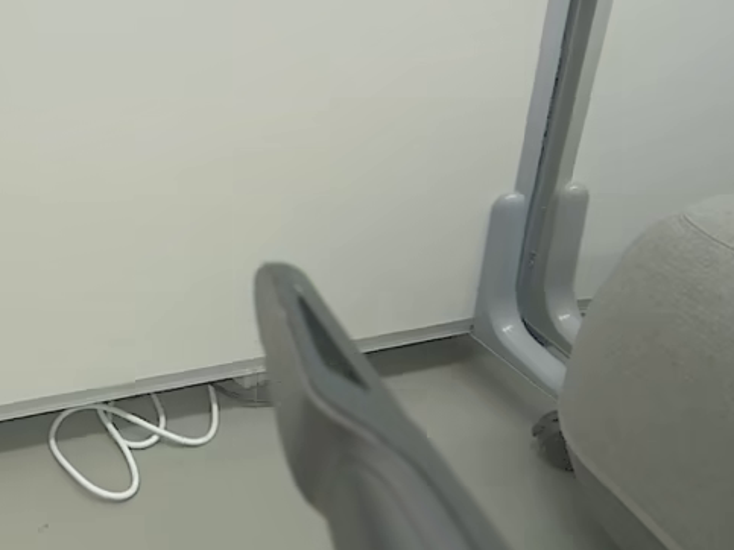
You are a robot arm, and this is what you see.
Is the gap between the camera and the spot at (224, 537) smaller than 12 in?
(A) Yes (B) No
(B) No

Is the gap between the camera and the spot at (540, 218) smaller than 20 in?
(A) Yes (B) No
(B) No

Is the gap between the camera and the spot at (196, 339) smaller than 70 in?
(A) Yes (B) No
(A) Yes

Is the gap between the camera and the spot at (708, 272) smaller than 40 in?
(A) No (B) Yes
(B) Yes

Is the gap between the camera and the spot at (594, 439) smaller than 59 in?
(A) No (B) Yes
(B) Yes

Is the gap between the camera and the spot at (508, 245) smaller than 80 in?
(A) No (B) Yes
(B) Yes

